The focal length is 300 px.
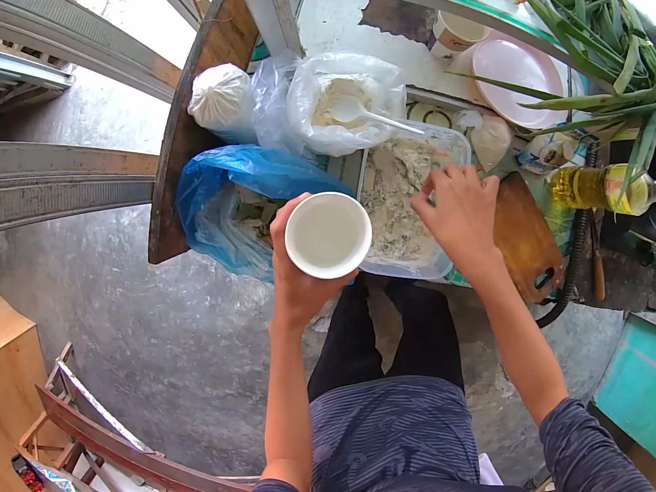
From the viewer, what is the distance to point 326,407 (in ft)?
1.576

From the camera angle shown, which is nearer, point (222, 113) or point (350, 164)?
point (222, 113)

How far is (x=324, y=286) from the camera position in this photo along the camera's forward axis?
286mm

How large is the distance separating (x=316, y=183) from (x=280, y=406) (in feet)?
0.859

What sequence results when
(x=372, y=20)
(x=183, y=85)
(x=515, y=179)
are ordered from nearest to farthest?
(x=183, y=85), (x=372, y=20), (x=515, y=179)

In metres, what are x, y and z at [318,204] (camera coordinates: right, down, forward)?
(-0.010, -0.041, 0.300)

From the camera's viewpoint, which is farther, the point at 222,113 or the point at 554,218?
the point at 554,218

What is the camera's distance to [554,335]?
4.863ft

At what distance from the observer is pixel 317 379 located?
1.892 feet

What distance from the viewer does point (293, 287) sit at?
28.4 centimetres

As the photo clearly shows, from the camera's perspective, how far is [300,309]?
0.299 m

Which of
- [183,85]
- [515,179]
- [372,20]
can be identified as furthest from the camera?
[515,179]

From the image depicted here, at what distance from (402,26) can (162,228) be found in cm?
43.3

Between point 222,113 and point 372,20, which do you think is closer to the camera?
point 222,113

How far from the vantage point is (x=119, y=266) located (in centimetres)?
135.3

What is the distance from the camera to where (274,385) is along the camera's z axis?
1.050 ft

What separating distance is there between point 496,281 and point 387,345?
3.887 ft

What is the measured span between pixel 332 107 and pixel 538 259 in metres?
0.437

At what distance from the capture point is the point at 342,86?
0.339 meters

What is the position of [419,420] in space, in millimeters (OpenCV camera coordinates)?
(142, 288, 424)

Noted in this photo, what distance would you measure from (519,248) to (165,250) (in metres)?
0.533

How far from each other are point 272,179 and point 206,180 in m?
0.074

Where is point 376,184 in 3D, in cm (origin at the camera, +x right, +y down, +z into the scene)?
(7.1, -9.1, 43.8)
